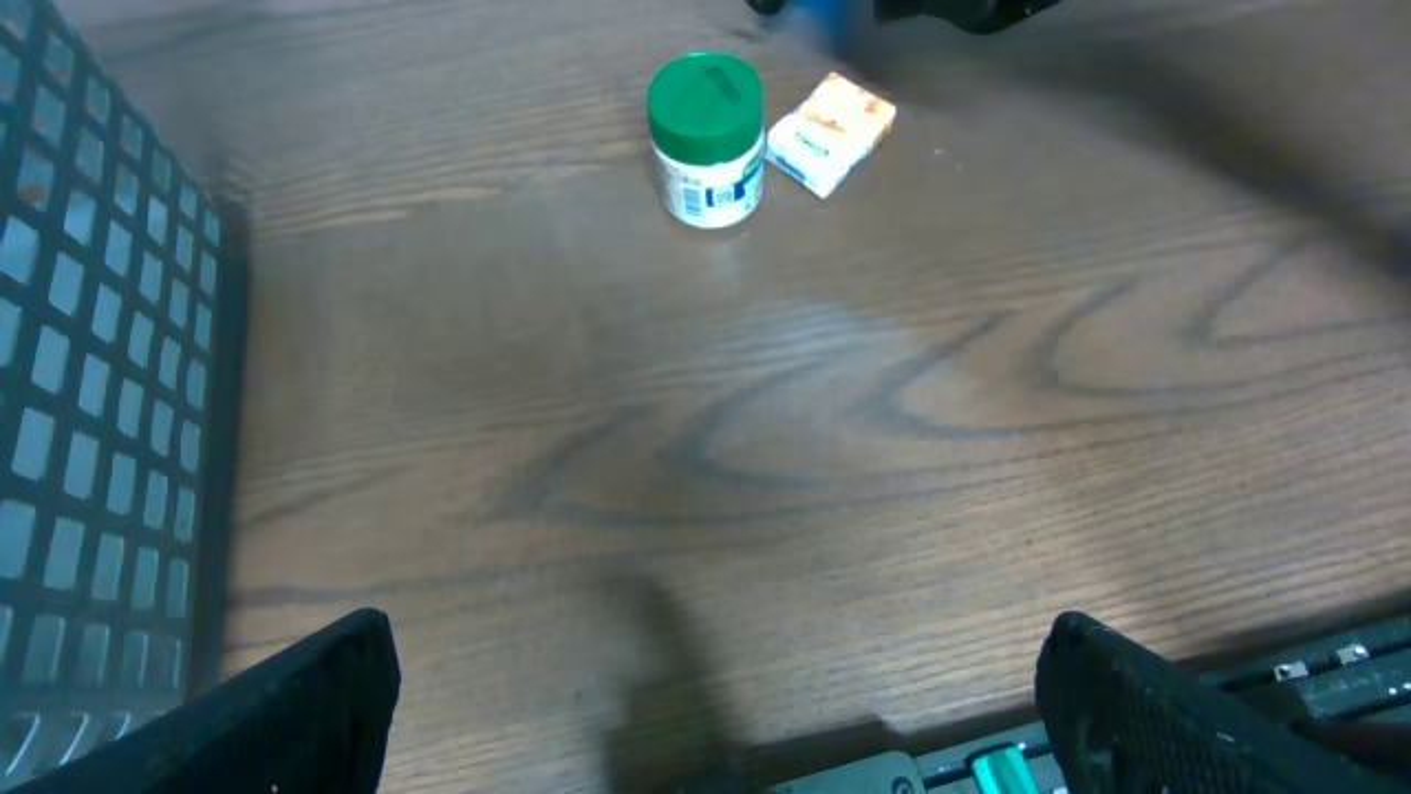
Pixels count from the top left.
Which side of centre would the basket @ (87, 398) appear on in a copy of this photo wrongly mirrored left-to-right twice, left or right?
left
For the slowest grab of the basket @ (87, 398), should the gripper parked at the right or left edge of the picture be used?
right
